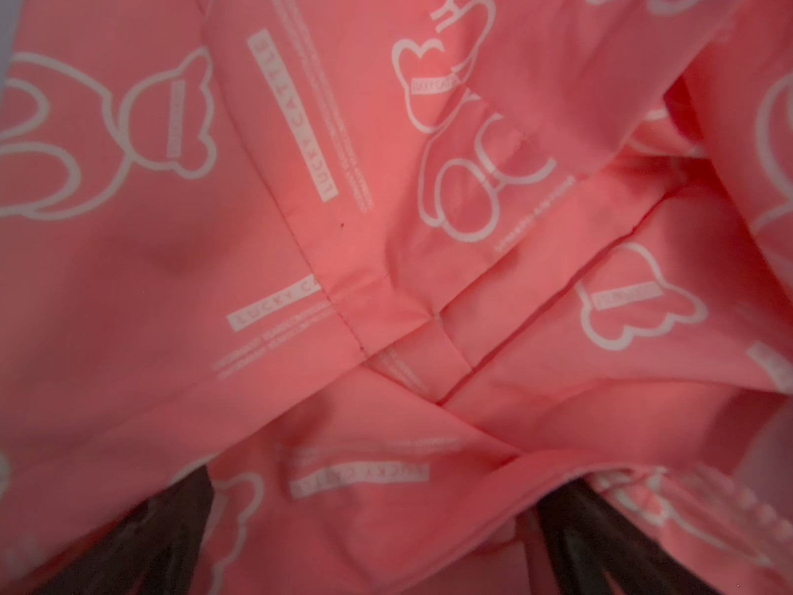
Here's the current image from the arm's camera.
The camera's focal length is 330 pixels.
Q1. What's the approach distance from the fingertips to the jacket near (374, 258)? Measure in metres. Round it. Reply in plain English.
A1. The remaining forward travel before the fingers are even with the jacket near (374, 258) is 0.03 metres.

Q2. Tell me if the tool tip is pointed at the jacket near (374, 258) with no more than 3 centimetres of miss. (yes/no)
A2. no

